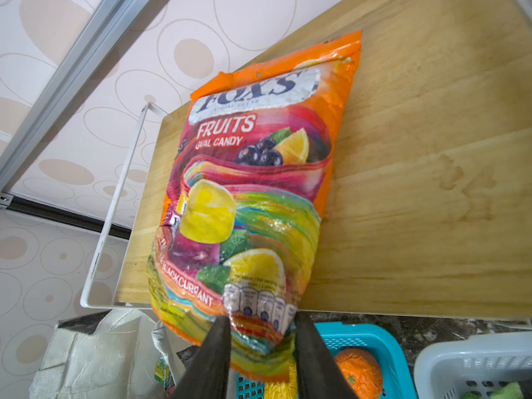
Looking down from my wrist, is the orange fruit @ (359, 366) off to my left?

Nope

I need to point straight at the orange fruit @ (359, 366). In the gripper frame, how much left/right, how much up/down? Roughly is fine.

Right: 5 inches, down: 10 inches

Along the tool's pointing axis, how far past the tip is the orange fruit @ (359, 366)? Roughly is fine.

4 inches

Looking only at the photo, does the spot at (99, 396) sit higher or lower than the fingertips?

Lower

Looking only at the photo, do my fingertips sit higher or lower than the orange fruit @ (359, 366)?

Higher

